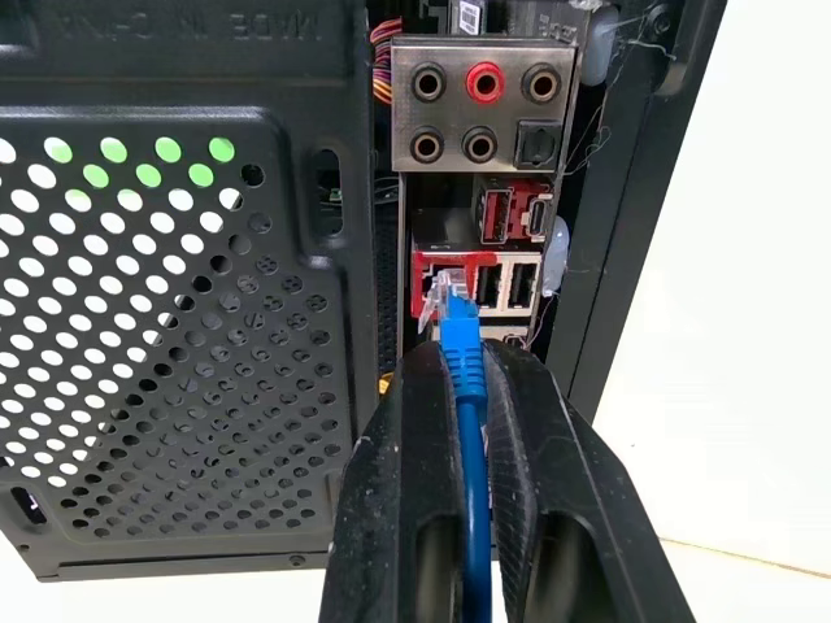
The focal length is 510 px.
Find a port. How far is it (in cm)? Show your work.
Location: (523, 275)
Endpoints: (520, 307), (525, 264)
Span in pixels = sqrt((525 - 520)^2 + (307 - 264)^2) = 43 px
True span ≈ 1.0 cm
Depth = focal length * true span / span in pixels = 510 * 1.0 / 43 = 11.9 cm
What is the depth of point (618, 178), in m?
0.116
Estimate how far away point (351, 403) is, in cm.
13.1
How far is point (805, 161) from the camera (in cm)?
13.9
